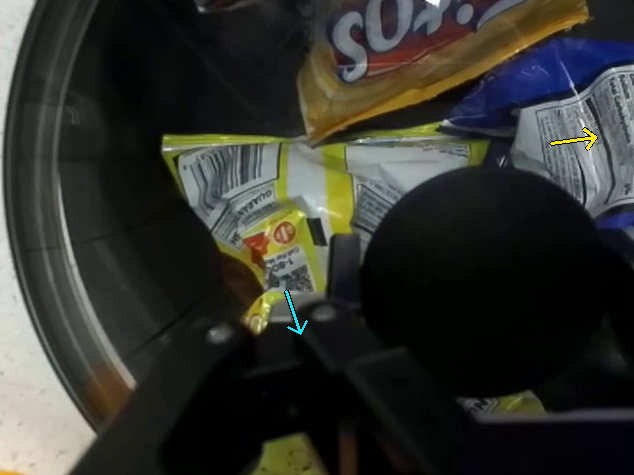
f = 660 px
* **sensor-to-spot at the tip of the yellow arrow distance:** 21.8 centimeters
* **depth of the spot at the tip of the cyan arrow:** 11.8 centimeters
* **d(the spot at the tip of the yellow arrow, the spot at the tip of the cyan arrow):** 14.9 centimeters
